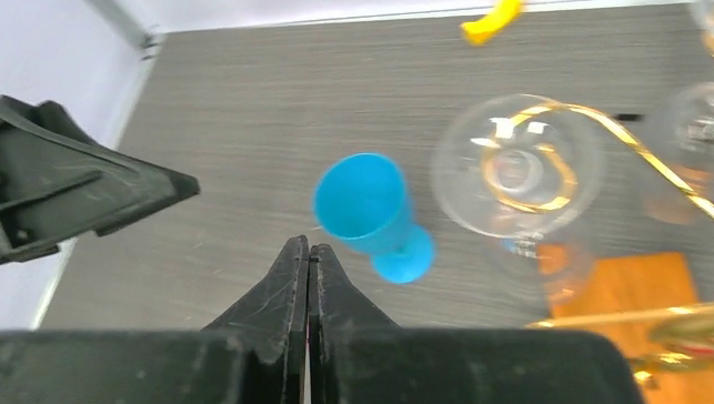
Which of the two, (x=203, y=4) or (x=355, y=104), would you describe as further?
(x=203, y=4)

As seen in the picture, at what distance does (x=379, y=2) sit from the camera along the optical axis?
71.3 centimetres

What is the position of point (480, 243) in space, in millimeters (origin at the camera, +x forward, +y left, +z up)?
(545, -135, -46)

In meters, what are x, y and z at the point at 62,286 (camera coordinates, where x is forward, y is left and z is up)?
(0.711, 0.459, -0.133)

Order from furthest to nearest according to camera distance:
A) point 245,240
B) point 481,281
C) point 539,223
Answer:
point 245,240 → point 481,281 → point 539,223

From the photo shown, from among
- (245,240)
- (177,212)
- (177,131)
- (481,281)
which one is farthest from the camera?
(177,131)

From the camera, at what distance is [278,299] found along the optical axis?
95 millimetres

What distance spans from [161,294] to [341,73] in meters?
0.41

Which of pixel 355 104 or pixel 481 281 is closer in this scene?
pixel 481 281

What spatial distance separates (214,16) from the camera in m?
0.81

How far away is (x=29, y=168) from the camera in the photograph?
0.22 metres

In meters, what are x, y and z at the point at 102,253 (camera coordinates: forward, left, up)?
(0.712, 0.394, -0.080)

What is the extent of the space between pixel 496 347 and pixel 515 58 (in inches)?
25.53

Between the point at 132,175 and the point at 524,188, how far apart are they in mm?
185

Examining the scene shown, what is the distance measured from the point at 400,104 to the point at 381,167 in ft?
0.76

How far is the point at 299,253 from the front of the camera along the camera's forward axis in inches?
5.12

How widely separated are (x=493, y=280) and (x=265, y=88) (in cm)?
44.3

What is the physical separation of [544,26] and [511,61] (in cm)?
6.4

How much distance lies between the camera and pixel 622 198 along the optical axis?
52.0cm

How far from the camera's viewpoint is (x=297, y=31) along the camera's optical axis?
30.18 inches

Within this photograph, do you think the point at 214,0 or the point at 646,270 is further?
the point at 214,0

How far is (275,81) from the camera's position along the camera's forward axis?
2.420 feet

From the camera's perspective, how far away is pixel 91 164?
226mm
